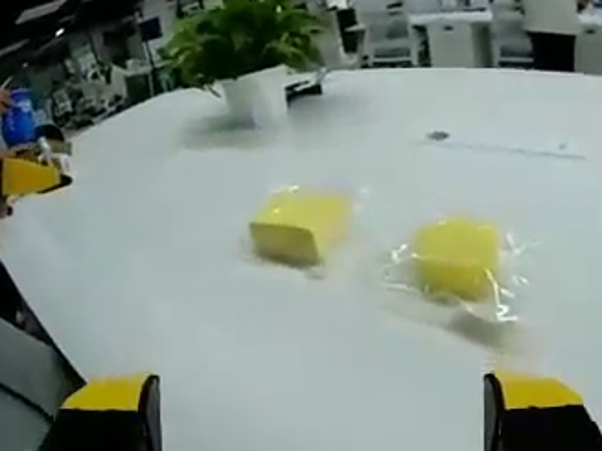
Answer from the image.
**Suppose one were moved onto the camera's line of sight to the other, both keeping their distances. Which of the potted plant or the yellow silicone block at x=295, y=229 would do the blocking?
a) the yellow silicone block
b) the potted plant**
a) the yellow silicone block

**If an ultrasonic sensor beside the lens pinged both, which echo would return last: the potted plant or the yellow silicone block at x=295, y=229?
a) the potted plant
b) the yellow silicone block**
a) the potted plant

